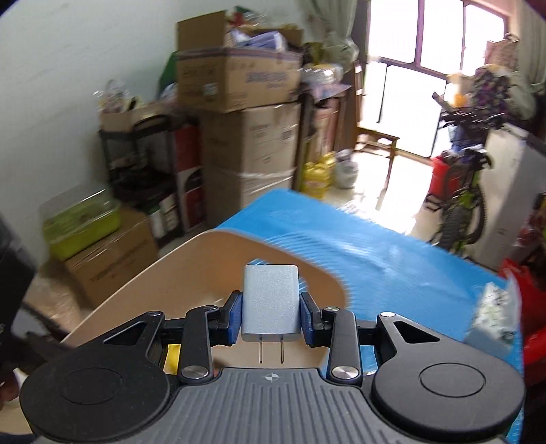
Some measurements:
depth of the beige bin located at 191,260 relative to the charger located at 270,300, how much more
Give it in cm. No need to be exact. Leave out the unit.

20

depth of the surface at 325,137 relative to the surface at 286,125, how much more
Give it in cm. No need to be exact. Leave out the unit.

60

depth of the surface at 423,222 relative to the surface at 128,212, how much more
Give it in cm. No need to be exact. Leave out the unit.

58

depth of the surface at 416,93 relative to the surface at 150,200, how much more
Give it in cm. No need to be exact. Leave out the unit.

124

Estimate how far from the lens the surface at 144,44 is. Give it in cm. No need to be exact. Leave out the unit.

90

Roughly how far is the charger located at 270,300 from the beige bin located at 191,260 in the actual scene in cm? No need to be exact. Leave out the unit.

22

